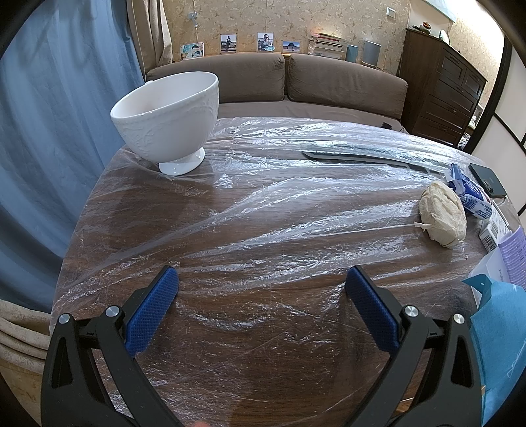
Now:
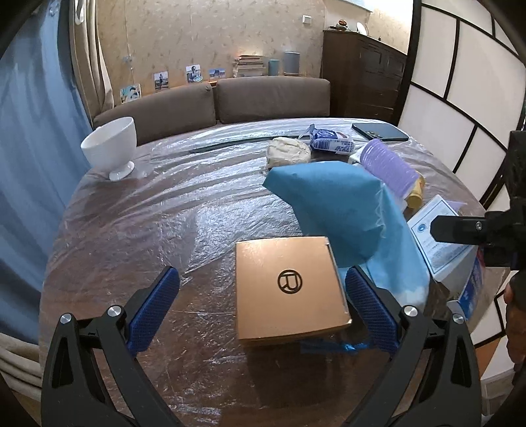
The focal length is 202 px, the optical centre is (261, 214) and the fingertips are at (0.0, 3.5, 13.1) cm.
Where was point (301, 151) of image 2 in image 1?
[461, 216]
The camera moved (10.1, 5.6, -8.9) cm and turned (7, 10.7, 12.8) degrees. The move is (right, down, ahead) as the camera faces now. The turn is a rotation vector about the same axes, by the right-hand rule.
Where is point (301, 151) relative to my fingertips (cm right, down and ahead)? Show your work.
In image 1: (461, 216)
Lens distortion: too large to triangulate
Depth by eye ≈ 23.8 cm
Right of the camera ≈ 4.9 cm
Down from the camera ≈ -7.8 cm
From the fingertips = (right, down, depth) - fingertips = (4.9, -7.8, 23.8) - (0.0, 3.5, 13.1) = (4.9, -11.3, 10.7) cm
Between the fingers? no
